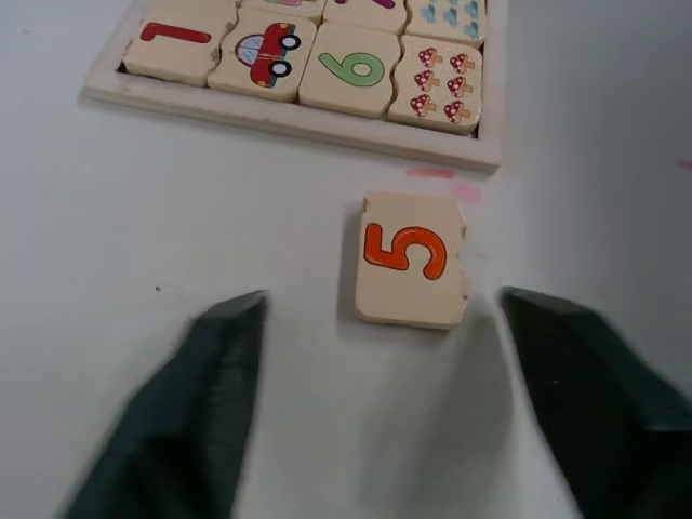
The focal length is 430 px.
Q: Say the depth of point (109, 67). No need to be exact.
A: 13cm
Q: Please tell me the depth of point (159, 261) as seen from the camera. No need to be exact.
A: 11cm
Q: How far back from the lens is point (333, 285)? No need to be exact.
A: 11cm
